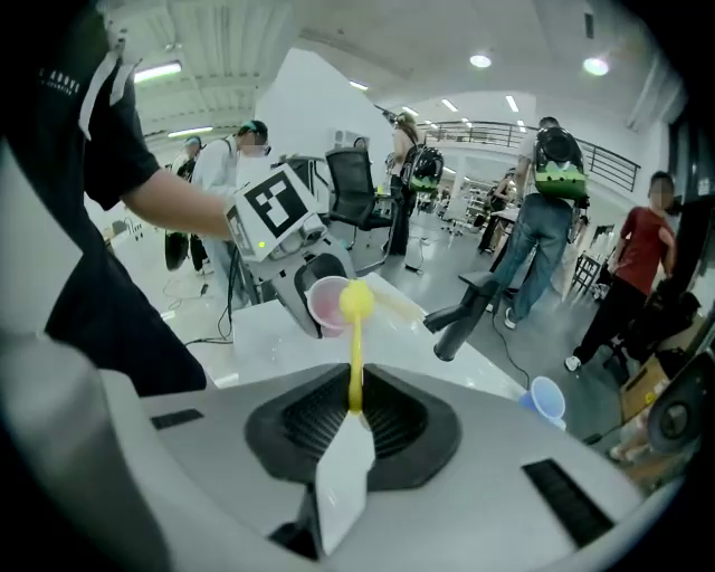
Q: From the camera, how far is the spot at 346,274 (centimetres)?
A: About 23.4 cm
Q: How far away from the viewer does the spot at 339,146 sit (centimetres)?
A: About 307.3 cm
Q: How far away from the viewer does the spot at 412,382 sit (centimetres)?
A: About 7.7 cm
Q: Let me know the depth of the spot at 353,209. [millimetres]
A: About 1364 mm
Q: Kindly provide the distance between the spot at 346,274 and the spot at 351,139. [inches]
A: About 170.3 in
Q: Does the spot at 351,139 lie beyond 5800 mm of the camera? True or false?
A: False
